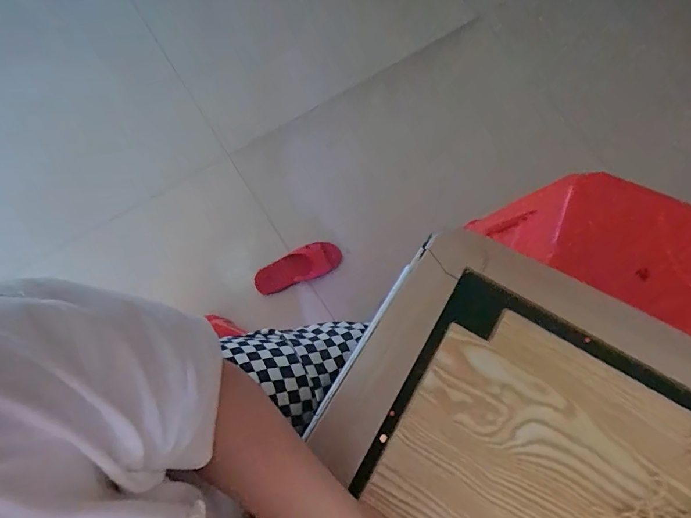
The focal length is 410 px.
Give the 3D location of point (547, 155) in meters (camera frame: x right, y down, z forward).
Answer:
(0.646, -0.332, 1.325)

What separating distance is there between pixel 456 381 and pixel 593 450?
0.472 feet

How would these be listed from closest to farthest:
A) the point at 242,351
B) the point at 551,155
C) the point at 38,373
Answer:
the point at 38,373, the point at 242,351, the point at 551,155

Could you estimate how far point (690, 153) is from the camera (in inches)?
56.20

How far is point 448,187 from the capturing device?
1316 millimetres

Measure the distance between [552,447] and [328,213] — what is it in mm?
881

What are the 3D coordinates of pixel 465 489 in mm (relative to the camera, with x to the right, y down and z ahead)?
(115, 221, 397)

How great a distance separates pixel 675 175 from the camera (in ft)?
4.852

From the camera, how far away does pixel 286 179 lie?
1.027 metres

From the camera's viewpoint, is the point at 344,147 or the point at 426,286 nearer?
the point at 426,286

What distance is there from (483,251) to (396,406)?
18.4 centimetres

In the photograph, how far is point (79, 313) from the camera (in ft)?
0.591

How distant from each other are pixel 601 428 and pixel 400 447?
0.198 m

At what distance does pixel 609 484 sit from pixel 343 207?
2.964 ft

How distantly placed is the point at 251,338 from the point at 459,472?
0.352 meters

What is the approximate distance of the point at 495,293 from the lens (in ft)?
1.432

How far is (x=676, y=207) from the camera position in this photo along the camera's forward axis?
638 millimetres

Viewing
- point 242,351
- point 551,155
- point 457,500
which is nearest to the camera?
point 457,500

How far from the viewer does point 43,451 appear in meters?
0.156

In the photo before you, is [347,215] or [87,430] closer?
[87,430]

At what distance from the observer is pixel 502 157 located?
1.275m

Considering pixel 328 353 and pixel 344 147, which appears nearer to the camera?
pixel 328 353

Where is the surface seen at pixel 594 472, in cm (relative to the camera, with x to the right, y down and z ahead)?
(24.0, 20.5, 39.8)
